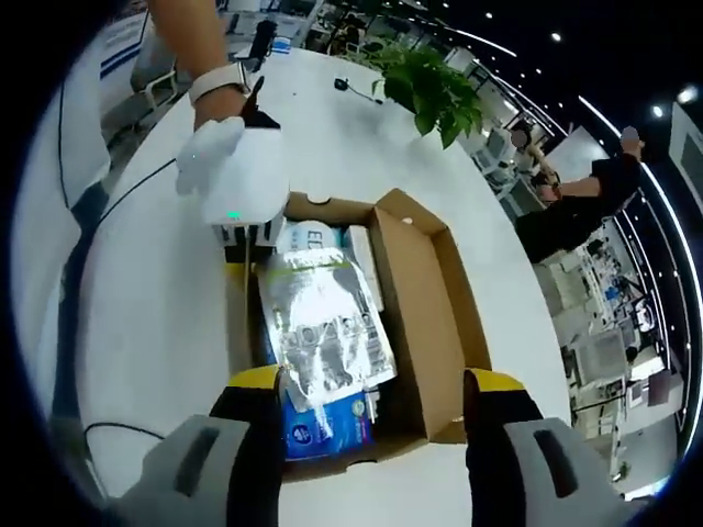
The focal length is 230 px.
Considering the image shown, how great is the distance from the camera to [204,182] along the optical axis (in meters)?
0.12

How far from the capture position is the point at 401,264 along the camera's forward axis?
0.915ft

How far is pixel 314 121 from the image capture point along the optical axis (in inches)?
19.95

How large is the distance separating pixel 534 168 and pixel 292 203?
2055mm

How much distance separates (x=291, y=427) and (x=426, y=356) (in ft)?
0.52

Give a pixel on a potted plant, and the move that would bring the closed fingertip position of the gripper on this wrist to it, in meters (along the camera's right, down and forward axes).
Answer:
(434,88), offset (0.159, -0.496, 0.300)

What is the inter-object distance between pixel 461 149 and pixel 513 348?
0.92 m

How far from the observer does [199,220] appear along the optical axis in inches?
10.62

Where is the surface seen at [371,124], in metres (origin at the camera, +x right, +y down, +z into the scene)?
(0.021, -0.445, 0.628)

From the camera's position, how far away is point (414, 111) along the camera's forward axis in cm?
48.6

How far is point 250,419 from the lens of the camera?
0.06m

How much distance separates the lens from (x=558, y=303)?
2.45m

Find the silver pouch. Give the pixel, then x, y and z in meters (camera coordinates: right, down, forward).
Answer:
[330,324], at (-0.034, 0.056, 0.221)

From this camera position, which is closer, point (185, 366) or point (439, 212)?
point (185, 366)

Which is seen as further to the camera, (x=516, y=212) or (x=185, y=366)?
(x=516, y=212)

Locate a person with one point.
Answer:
(572, 209)

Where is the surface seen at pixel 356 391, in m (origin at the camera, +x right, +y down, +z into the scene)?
(-0.008, 0.119, 0.200)

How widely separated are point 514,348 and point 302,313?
1.568ft

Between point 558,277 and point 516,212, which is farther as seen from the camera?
point 558,277

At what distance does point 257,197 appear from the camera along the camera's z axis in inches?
5.30
